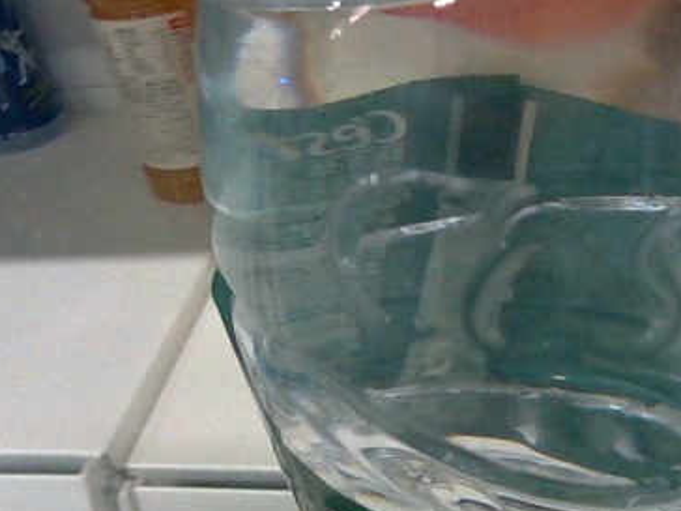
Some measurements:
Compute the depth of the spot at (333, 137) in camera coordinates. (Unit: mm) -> 78 millimeters
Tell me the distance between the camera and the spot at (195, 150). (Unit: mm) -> 430 millimeters
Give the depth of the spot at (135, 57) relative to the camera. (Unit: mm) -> 403 millimeters
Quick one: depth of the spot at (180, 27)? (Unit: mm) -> 397 millimeters
